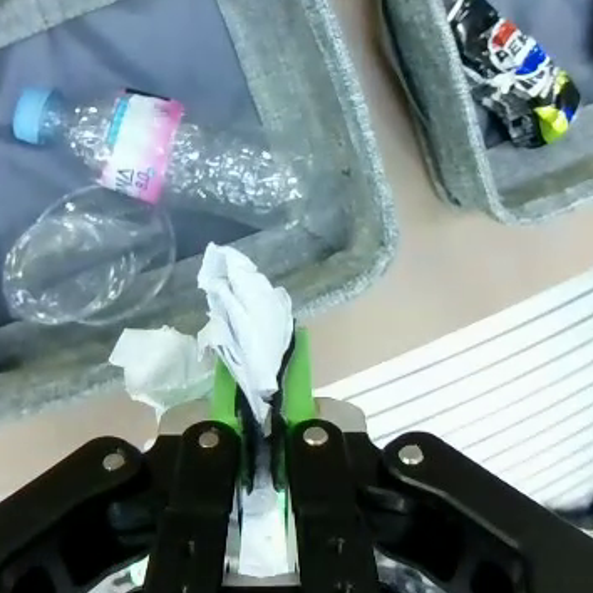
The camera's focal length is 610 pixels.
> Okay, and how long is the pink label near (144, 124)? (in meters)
Somewhere around 0.053 meters.
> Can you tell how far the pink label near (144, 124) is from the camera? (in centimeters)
About 31.3 centimeters.
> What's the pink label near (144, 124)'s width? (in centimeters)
Probably around 3.3 centimeters.
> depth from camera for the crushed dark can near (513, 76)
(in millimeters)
Maybe 328 millimeters.
